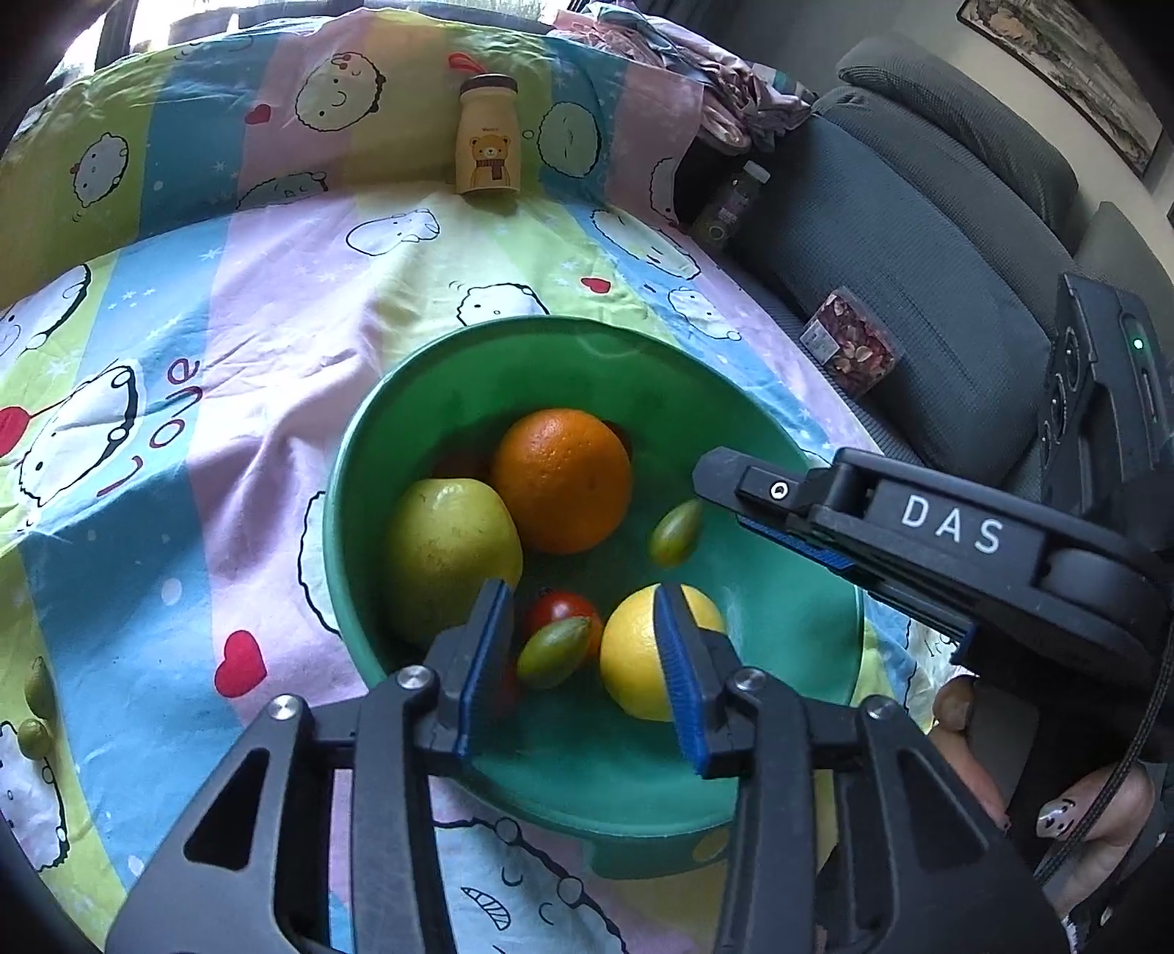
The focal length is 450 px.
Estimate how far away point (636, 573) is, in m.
0.217
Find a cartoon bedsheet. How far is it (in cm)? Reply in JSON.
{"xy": [242, 233], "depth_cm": 24.3}
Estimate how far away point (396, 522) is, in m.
0.143
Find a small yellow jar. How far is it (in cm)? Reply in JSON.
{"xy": [486, 133], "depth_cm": 33.8}
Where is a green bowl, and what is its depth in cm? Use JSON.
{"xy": [577, 766], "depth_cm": 15.0}
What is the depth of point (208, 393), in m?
0.172
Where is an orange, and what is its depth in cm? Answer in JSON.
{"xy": [560, 472], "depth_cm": 17.6}
